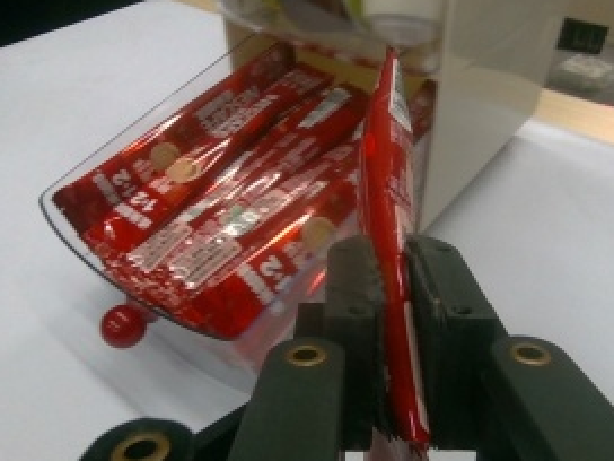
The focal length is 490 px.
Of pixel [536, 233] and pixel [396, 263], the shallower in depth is pixel [396, 263].
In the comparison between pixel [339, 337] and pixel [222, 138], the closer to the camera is pixel [339, 337].
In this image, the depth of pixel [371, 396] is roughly 7.6 cm.
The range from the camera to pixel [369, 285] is 8.4 cm.
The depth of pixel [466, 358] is 7.3 cm.
